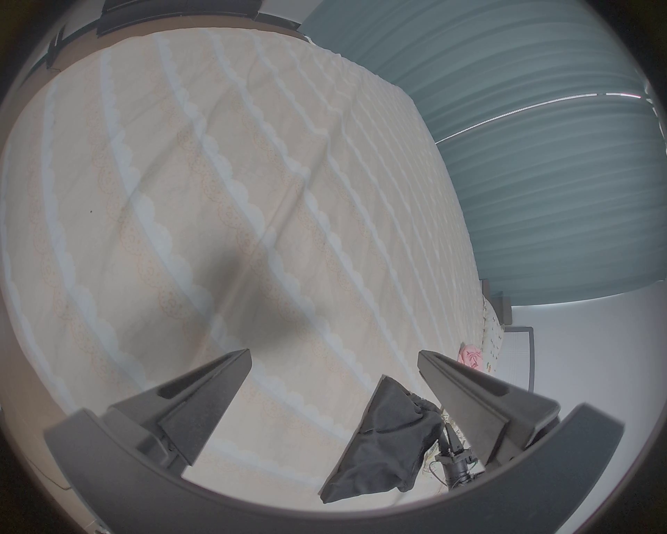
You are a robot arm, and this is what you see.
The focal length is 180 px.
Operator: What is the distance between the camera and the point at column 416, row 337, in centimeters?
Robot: 32.7 centimeters
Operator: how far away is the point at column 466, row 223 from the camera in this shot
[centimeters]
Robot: 127.2 centimeters
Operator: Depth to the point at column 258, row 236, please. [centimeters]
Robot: 15.3 centimeters
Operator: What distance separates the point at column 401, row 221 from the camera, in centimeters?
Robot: 33.2 centimeters
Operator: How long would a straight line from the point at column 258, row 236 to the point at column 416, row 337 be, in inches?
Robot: 13.2 inches
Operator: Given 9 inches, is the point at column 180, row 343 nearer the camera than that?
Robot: yes
